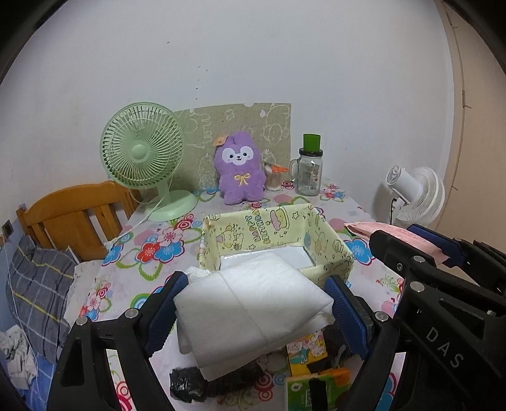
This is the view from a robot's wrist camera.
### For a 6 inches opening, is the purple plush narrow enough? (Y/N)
Y

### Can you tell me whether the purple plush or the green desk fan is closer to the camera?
green desk fan

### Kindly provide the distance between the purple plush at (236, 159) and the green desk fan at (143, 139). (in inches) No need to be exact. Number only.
10

